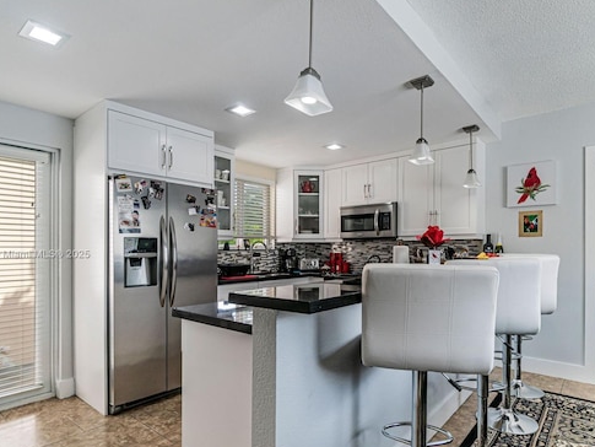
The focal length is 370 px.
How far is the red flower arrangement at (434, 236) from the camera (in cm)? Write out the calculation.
Opposite edges: (442, 229), (425, 246)
True span ≈ 14.6 cm
Apparent span = √((442 - 425)² + (246 - 229)²) = 24 px
Depth = focal length · true span / apparent span = 370 · 14.6 / 24 = 225.1 cm
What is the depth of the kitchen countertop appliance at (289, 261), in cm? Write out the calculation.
Opposite edges: (289, 247), (289, 273)
True span ≈ 35.9 cm
Apparent span = 273 - 247 = 26 px
Depth = focal length · true span / apparent span = 370 · 35.9 / 26 = 510.9 cm
